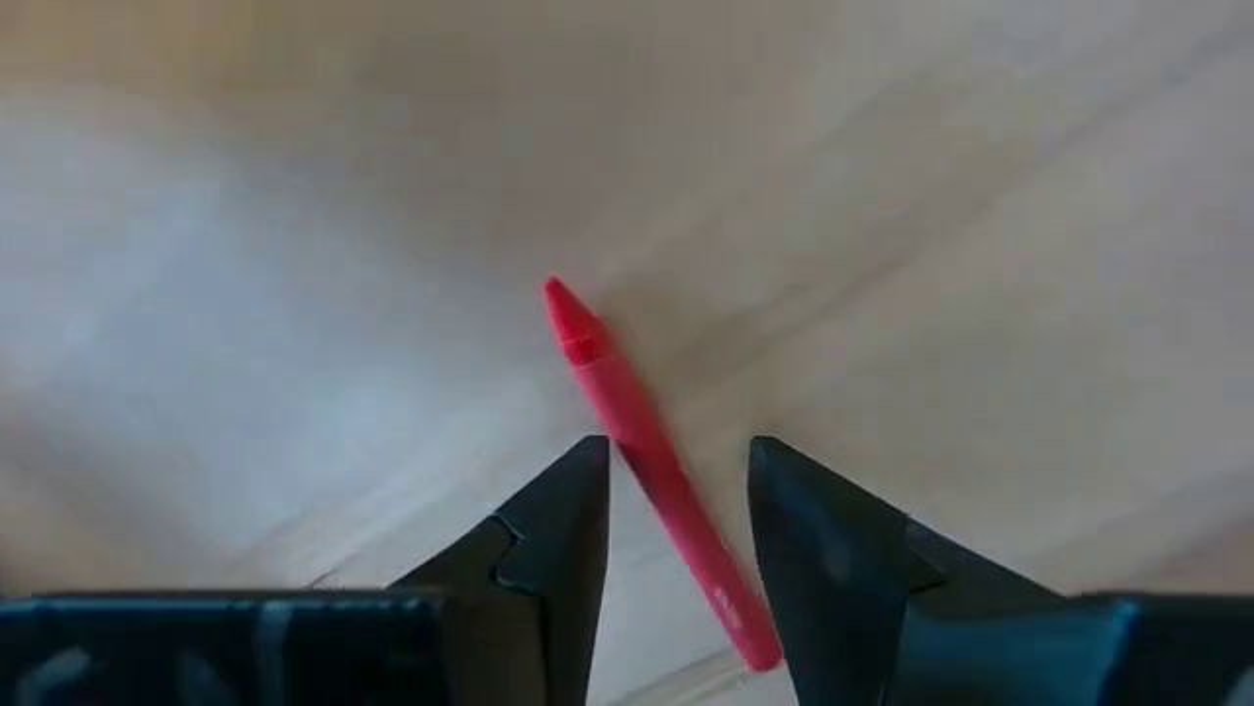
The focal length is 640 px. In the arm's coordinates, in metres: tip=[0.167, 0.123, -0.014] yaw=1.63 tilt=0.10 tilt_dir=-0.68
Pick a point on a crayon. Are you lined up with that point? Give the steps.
Crayon: at (647, 471)
Where the gripper would land: (689, 437)
Offset right in the image ≈ -0.007 m
Offset up in the image ≈ -0.005 m
Image right, in the arm's axes = (cos(yaw), sin(yaw)) = (cos(1.63), sin(1.63)) = (-0.059, 0.998)
Image up, in the arm's axes = (-sin(yaw), cos(yaw)) = (-0.998, -0.059)
Move = offset right × image right + offset up × image up = -0.007 × (-0.059, 0.998) + (-0.005) × (-0.998, -0.059) = (0.005, -0.007) m
New position = tip + move = (0.167, 0.123) + (0.005, -0.007) = (0.172, 0.116) m
Distance to move = √(0.005² + (-0.007)²) = 0.009 m
Lined up (within 0.02 m)? 0.009 < 0.02, so yes
